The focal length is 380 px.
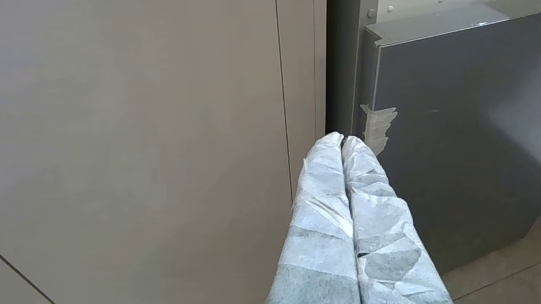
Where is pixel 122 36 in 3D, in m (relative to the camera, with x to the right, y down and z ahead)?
(-0.156, -0.123, 0.424)

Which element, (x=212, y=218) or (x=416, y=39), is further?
(x=212, y=218)

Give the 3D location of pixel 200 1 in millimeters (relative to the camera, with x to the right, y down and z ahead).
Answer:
(-74, -163, 422)

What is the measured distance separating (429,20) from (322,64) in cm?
15.0

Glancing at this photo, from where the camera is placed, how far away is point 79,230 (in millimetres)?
588

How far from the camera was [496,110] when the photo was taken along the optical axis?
0.589 m

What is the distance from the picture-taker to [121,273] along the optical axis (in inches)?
27.06

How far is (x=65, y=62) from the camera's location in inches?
16.72

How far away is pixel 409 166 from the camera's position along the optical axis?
2.006ft

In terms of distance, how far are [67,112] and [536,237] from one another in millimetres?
1282

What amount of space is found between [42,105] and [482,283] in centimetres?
111.4

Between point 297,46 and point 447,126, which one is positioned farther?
point 447,126

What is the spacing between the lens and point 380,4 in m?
0.478

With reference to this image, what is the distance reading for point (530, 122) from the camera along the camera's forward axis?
0.648 m

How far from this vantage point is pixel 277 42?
48.3 cm

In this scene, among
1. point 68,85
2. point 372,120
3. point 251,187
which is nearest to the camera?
point 68,85

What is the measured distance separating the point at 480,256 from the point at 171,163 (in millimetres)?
946

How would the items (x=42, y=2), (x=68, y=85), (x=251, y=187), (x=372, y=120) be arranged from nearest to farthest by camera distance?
(x=42, y=2) < (x=68, y=85) < (x=372, y=120) < (x=251, y=187)

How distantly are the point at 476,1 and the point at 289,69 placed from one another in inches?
11.34

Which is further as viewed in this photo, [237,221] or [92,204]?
[237,221]

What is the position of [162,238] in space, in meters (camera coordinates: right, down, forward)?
(-0.182, 0.148, 0.658)

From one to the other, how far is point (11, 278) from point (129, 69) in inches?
16.01

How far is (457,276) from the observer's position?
1037 mm
